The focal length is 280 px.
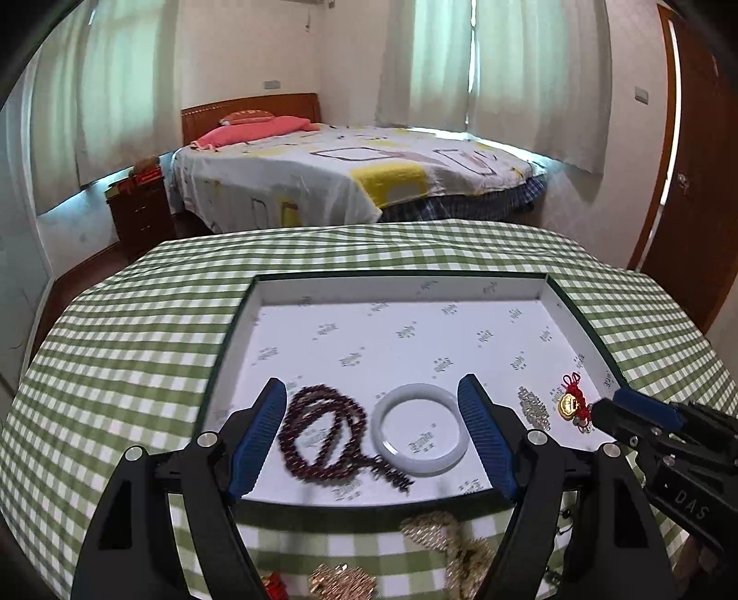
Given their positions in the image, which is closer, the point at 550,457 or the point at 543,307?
the point at 550,457

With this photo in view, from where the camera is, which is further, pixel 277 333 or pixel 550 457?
pixel 277 333

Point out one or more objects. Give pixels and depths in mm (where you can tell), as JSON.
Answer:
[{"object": "shallow rectangular tray", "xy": [240, 319], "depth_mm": 230}, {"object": "bed", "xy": [351, 180], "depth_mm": 500}, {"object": "gold chain", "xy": [438, 536]}, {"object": "bench", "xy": [139, 351], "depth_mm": 222}, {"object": "beads", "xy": [323, 434], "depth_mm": 178}, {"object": "bangle", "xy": [419, 427]}]

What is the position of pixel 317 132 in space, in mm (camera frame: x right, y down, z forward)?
(-391, -1248, 1698)

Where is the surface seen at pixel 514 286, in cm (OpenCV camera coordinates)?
(16.3, -2.5, 29.6)

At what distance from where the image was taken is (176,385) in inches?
7.87

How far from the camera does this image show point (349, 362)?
0.232 m

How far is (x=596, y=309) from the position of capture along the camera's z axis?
0.302 metres

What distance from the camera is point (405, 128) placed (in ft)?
5.741

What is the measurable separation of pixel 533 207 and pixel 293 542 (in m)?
1.899

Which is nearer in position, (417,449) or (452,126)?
(417,449)

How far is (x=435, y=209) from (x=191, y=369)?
63.5 cm

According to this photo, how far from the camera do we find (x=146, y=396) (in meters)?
0.185

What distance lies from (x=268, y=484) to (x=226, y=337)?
0.117 m

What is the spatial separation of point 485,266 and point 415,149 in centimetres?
77.8

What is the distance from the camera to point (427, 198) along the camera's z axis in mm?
651

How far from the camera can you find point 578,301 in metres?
0.314

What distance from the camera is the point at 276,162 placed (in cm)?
64.4
